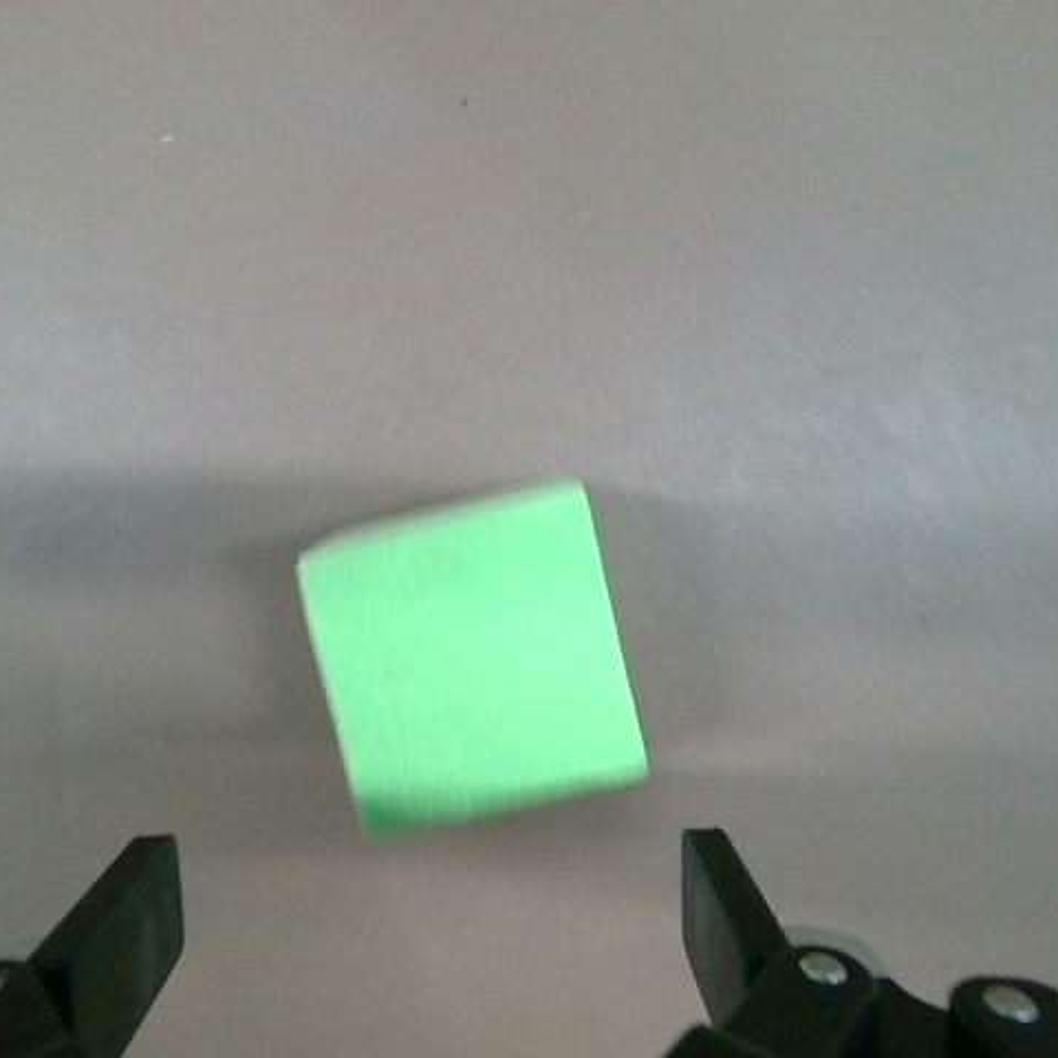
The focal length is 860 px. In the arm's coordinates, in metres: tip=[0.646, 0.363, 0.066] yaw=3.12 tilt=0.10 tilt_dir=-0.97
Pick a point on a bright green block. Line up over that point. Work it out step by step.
Bright green block: pixel (463, 629)
Going straight down, the gripper lands at: (447, 797)
Gap right in the picture ≈ 0.004 m
Gap up in the picture ≈ 0.037 m
Picture right, in the arm's axes = (cos(yaw), sin(yaw)) = (cos(3.12), sin(3.12)) = (-1.000, 0.022)
Picture up, in the arm's axes = (-sin(yaw), cos(yaw)) = (-0.022, -1.000)
Move = gap right · picture right + gap up · picture up = 0.004 · (-1.000, 0.022) + 0.037 · (-0.022, -1.000) = (-0.005, -0.037) m
Goal = tip + move = (0.646, 0.363) + (-0.005, -0.037) = (0.641, 0.326) m
Length of the move = √((-0.005)² + (-0.037)²) = 0.037 m
Lined up before the move (within 0.02 m)? 0.037 ≥ 0.02, so no
